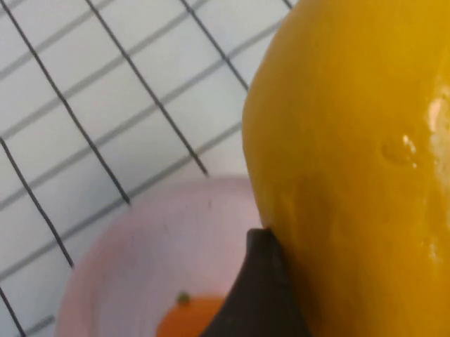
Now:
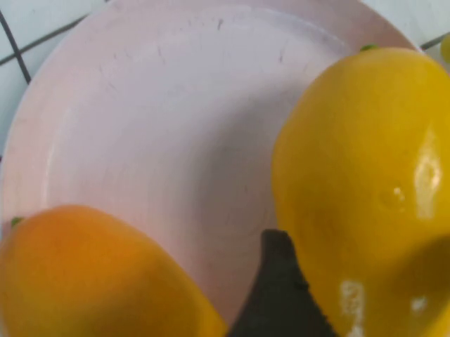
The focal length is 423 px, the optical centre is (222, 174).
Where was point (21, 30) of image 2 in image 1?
[60, 221]
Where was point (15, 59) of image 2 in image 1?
[59, 244]
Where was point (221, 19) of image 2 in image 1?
[212, 198]
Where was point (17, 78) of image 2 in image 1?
[63, 259]
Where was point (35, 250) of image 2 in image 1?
out of view
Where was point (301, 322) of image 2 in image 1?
on the gripper
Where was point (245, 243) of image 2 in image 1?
out of view
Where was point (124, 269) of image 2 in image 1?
out of view
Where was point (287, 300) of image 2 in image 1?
on the gripper
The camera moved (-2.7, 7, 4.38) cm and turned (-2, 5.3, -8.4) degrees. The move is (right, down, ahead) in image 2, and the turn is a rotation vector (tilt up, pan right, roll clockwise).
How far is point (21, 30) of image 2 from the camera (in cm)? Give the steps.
Match in image 1: (60, 221)
Lens distortion: small
Corrected for the turn = (60, 221) rotated by (2, -5.3, 8.4) degrees = (10, 180)
Shift in y = 180 − 30 = 150 px
Pixels from centre = 180 − 174 = 6 px
Depth = (focal length × move down − pixels from centre × move ahead) ÷ shift = (423 × 7 − 6 × 4.38) ÷ 150 = (2961 − 26.28) ÷ 150 = 2934.72 ÷ 150 = 19.6 cm
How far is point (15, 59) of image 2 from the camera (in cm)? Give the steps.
Match in image 1: (59, 244)
Lens distortion: small
Corrected for the turn = (59, 244) rotated by (2, -5.3, 8.4) degrees = (5, 203)
Shift in y = 203 − 59 = 144 px
Pixels from centre = 203 − 174 = 29 px
Depth = (focal length × move down − pixels from centre × move ahead) ÷ shift = (423 × 7 − 29 × 4.38) ÷ 144 = (2961 − 127.02) ÷ 144 = 2833.98 ÷ 144 = 19.7 cm
